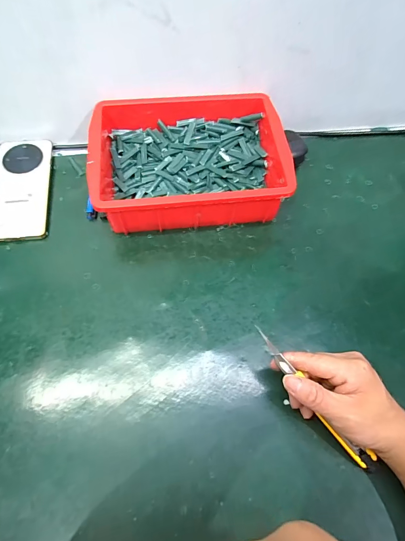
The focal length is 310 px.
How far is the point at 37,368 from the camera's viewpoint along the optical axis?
345mm

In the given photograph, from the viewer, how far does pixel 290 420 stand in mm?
332

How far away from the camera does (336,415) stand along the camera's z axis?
0.275 metres

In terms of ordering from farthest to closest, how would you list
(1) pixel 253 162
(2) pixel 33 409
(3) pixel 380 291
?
(1) pixel 253 162 → (3) pixel 380 291 → (2) pixel 33 409

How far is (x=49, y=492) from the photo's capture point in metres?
0.298

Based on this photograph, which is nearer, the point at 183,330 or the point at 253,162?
the point at 183,330

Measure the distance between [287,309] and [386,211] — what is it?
215 mm

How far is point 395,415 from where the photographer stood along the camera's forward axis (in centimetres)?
28.2

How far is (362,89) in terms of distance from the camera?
0.452 meters

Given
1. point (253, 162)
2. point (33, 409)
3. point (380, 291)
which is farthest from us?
point (253, 162)

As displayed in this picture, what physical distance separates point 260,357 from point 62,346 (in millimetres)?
227

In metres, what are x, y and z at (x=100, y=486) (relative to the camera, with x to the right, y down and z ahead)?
(-0.098, 0.206, 0.300)

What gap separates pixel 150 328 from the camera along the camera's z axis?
0.369 m

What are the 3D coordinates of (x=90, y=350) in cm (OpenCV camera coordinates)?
(-12.7, 9.2, 35.8)

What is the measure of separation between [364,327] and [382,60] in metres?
0.353

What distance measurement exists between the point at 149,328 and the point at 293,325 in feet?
0.561

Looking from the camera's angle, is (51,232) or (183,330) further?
(51,232)

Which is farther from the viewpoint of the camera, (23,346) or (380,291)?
(380,291)

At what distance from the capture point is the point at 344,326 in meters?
0.376

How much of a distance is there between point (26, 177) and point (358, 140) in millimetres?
512

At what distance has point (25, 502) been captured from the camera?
11.56 inches

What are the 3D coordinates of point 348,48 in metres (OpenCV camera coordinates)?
(0.183, -0.279, 0.395)

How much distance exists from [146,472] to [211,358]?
4.99 inches
